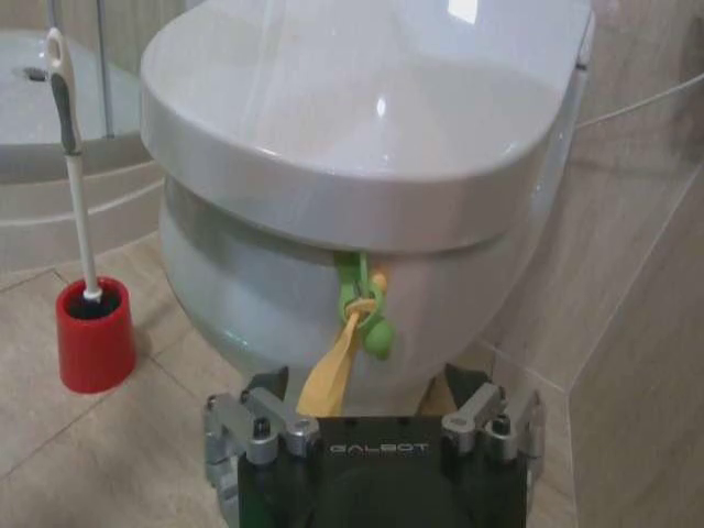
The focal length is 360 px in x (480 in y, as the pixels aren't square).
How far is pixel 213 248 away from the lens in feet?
0.811

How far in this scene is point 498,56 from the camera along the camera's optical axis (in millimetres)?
348

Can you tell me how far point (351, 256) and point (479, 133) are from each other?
11.2 cm

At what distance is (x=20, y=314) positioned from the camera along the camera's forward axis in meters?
0.550

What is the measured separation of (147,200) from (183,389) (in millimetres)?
472

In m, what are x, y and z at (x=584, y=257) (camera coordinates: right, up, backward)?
(0.450, 0.025, -0.698)

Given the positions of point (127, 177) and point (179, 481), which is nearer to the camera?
point (179, 481)

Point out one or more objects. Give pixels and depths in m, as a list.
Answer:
- toilet brush (72, 165): 0.506 m
- green-and-yellow tag (358, 319): 0.214 m
- toilet bowl (243, 298): 0.250 m

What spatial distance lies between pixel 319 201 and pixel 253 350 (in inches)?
4.16

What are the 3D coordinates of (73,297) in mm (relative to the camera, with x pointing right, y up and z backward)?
(-416, -24, -521)

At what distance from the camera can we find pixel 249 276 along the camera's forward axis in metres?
0.243

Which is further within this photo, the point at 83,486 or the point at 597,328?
the point at 597,328

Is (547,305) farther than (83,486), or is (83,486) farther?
(547,305)

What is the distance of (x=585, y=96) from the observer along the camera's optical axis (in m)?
0.665

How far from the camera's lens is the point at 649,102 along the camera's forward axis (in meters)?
0.620

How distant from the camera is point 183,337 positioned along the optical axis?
59.8 centimetres

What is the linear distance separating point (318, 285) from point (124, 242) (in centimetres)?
66.4

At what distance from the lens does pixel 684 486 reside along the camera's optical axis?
17.04 inches
